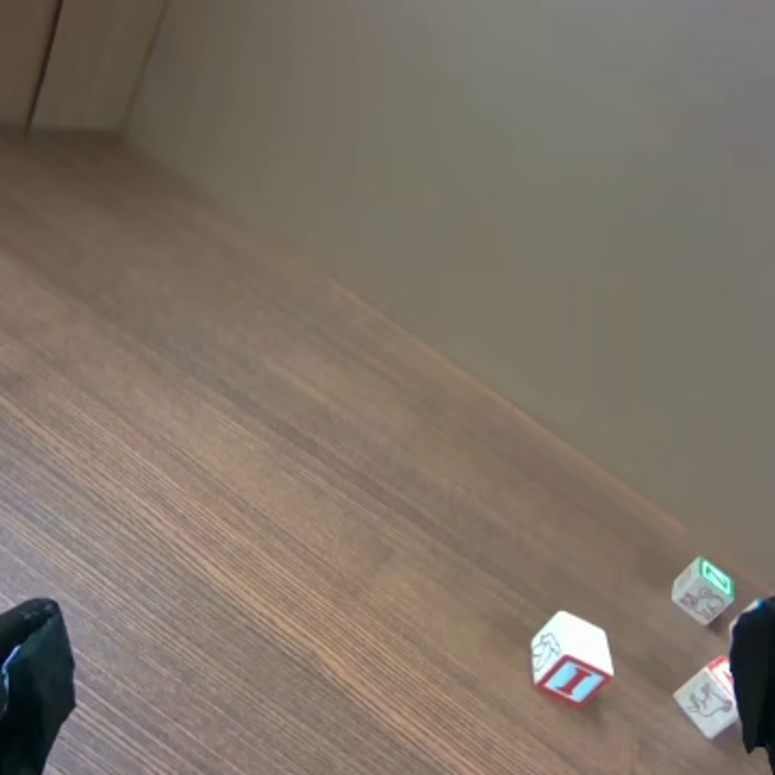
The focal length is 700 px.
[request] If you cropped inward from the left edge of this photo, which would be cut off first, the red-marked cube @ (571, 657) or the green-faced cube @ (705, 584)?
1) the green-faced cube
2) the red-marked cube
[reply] 2
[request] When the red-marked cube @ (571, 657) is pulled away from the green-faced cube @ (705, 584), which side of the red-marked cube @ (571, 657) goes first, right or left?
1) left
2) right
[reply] 1
